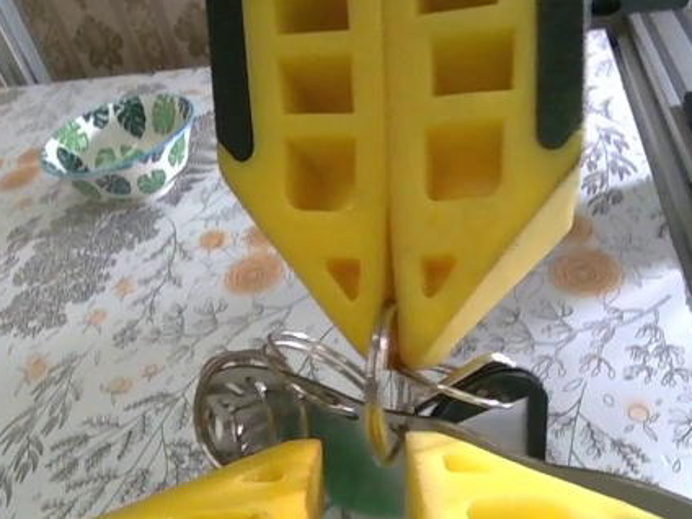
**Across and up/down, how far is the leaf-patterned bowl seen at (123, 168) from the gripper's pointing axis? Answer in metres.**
Move the gripper 0.167 metres to the left and 0.084 metres down.

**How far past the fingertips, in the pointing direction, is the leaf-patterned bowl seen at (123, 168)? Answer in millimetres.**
Still 359 millimetres.

